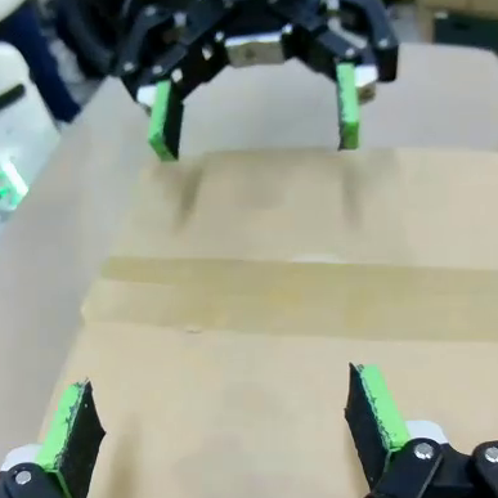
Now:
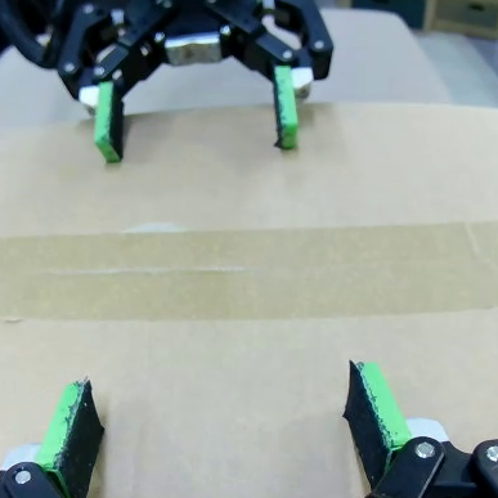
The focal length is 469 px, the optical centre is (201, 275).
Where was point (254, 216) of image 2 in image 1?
[406, 249]
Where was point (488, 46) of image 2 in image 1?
out of view
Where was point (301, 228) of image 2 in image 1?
[447, 262]
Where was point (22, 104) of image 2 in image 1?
[138, 122]
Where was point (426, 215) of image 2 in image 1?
out of view
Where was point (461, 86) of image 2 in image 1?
out of view
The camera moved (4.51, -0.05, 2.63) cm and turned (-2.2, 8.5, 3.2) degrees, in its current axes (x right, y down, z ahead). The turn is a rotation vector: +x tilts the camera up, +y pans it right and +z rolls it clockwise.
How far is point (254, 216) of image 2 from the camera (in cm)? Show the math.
Same point in image 1: (406, 249)
Lens distortion: too large to triangulate
Estimated depth ~ 20.7 cm
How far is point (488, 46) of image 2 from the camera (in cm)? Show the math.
Same point in image 1: out of view, so can't triangulate
Estimated depth ~ 214.9 cm
